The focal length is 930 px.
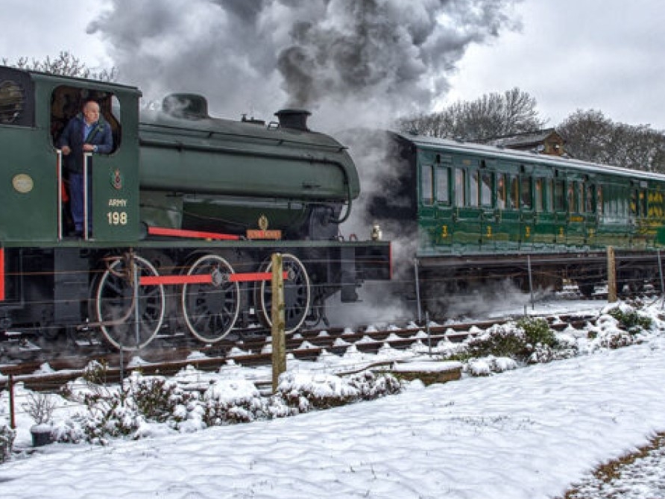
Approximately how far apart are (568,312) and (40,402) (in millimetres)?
10910

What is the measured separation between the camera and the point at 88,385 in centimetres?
785

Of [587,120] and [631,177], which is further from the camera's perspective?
[587,120]

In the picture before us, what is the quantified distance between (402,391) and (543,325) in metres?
3.01

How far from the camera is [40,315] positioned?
9.83m

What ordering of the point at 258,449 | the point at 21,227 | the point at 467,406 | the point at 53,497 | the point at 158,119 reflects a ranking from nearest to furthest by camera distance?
the point at 53,497 → the point at 258,449 → the point at 467,406 → the point at 21,227 → the point at 158,119

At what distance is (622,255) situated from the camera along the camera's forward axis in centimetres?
1994

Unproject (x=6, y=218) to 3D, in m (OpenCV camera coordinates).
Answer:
(-3.12, -0.30, 9.16)

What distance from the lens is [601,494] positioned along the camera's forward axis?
555 centimetres

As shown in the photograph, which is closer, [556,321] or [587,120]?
[556,321]

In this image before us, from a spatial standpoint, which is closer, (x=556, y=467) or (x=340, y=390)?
(x=556, y=467)

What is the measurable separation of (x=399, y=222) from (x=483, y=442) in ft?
28.9

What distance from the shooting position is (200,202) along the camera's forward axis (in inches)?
453

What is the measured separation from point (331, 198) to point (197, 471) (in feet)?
26.4

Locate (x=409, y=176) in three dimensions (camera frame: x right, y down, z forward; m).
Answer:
(1.24, -1.17, 14.84)

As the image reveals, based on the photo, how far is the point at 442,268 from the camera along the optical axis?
599 inches

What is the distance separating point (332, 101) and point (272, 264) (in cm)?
743

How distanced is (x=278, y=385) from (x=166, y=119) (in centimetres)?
437

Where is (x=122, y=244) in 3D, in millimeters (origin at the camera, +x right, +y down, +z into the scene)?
(-2234, -59, 10139)

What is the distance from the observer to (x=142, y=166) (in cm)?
1066

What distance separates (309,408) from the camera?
792 centimetres

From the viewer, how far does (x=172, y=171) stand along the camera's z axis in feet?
36.0

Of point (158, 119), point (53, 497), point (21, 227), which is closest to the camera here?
point (53, 497)
